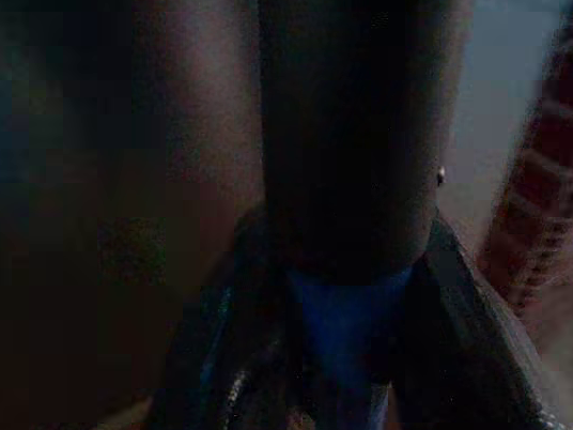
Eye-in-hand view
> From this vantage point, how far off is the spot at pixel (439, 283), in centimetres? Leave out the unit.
6.4
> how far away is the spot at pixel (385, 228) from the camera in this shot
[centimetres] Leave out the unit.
5.9
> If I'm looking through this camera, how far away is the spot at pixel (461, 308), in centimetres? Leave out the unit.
6.1
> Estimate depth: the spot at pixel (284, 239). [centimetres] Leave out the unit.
6.4
